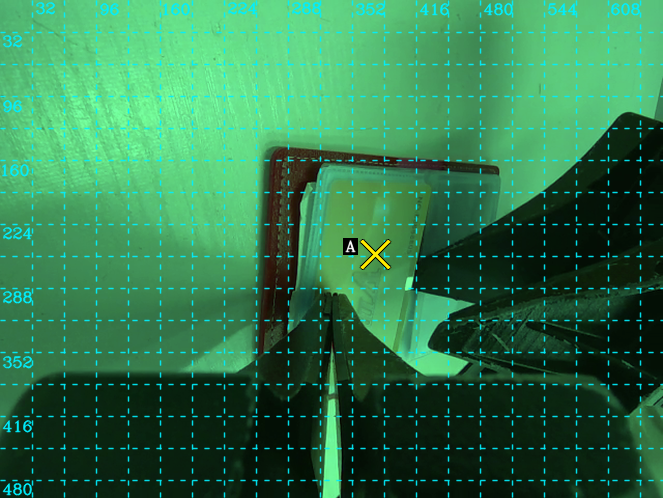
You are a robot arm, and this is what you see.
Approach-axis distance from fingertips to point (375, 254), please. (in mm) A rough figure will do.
21

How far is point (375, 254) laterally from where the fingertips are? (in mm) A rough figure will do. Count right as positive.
18

